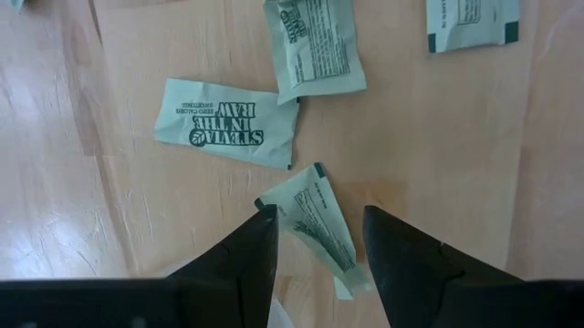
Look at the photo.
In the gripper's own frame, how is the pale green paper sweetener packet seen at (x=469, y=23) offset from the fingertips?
Right: 5.3 centimetres, up: 6.8 centimetres and forward: 2.0 centimetres.
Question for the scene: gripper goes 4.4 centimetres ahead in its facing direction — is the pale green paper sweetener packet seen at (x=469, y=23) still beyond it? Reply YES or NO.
NO.
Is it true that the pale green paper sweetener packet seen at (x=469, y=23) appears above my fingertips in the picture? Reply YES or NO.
YES.
